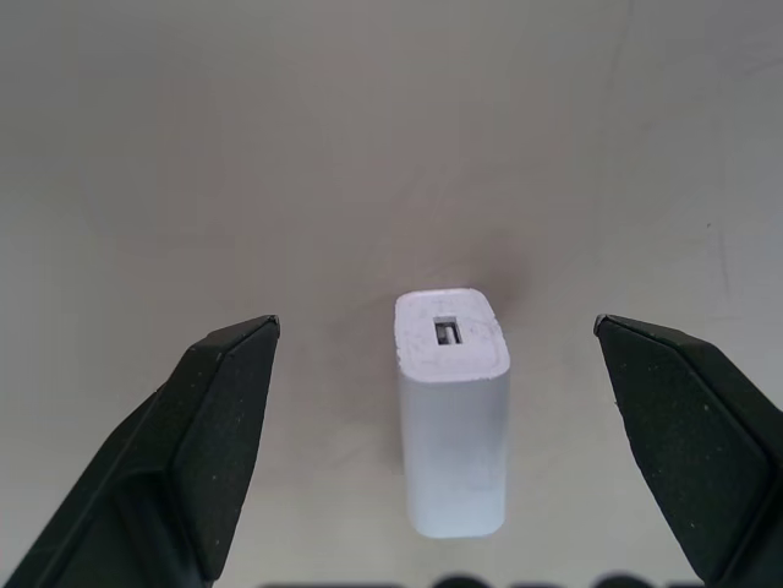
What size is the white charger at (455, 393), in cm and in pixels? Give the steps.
True size ≈ 5.6 cm
Endpoints: (448, 289), (465, 536)
Size in pixels = √((465 - 448)² + (536 - 289)²) = 248 px
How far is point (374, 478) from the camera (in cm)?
13.8
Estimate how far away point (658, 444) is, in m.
0.081
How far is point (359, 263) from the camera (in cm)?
11.7
